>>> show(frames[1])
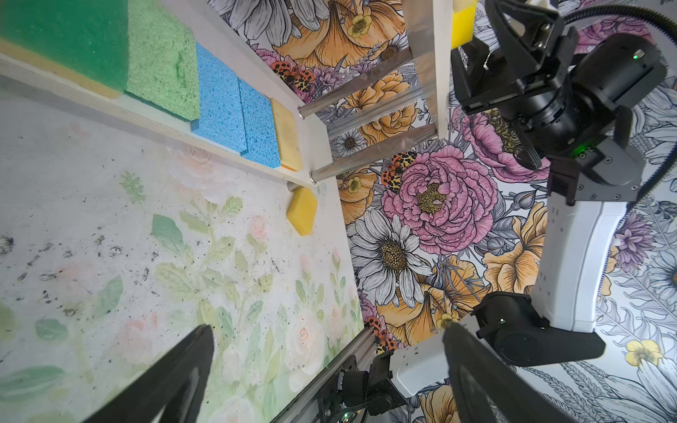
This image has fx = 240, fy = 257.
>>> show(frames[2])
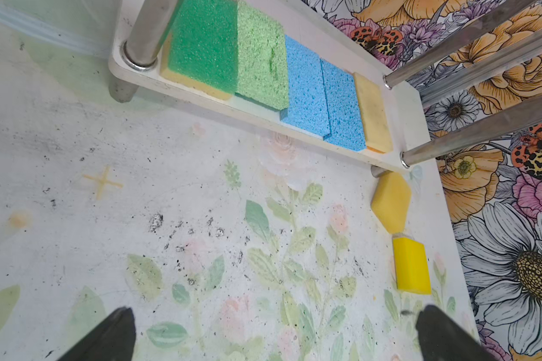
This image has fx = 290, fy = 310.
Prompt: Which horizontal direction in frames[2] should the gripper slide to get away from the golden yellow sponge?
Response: left

